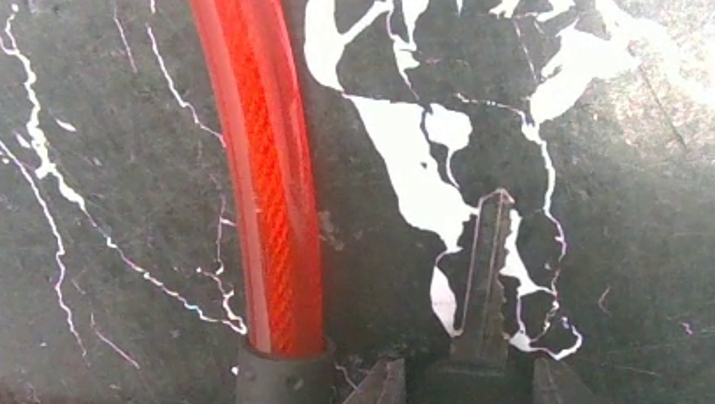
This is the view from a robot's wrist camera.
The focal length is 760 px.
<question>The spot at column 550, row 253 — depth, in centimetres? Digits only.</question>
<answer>13.6</answer>
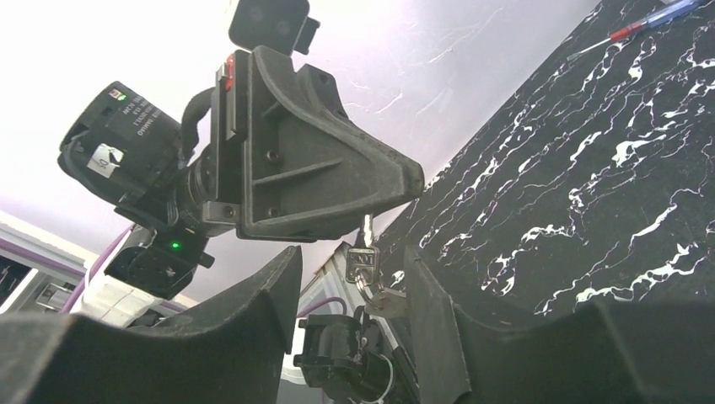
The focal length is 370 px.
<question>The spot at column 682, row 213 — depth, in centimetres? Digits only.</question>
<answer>36.4</answer>
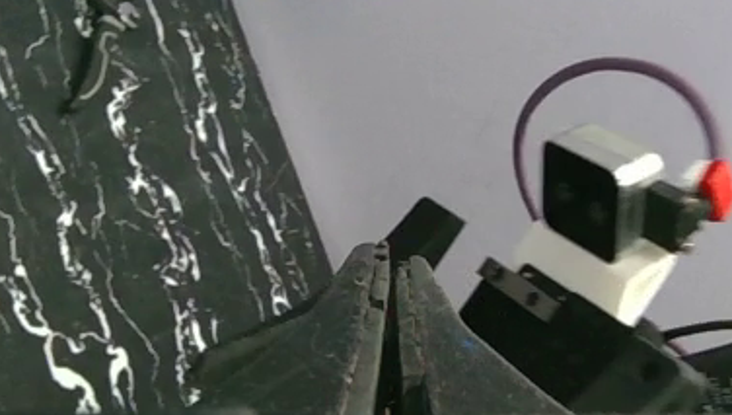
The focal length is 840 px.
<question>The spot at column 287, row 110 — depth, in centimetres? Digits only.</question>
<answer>87.7</answer>
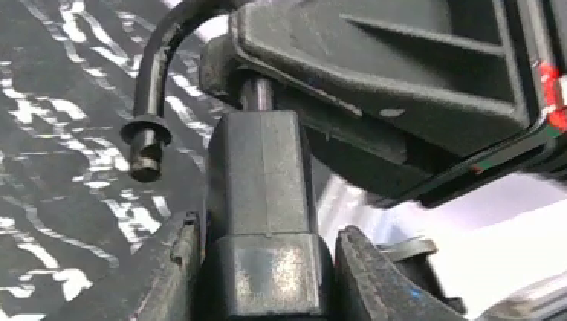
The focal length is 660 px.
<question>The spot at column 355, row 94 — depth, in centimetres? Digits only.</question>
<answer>16.1</answer>
